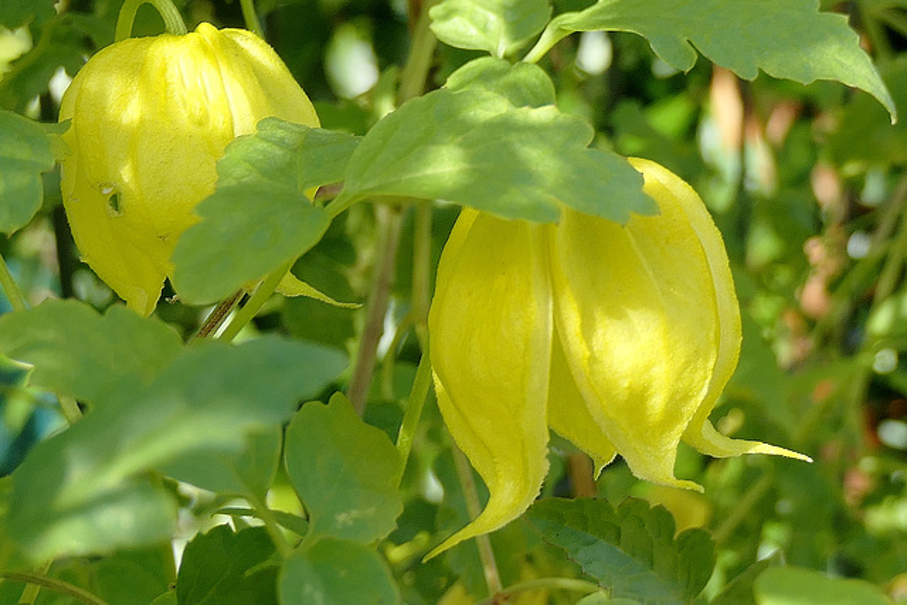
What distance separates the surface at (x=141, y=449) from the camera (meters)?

0.134

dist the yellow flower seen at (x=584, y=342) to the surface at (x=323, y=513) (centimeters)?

3.2

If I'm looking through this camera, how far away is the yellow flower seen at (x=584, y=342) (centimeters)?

17.7

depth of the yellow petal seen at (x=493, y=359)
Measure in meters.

0.177

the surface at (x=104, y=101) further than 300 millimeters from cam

no

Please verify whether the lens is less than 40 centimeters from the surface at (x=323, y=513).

yes

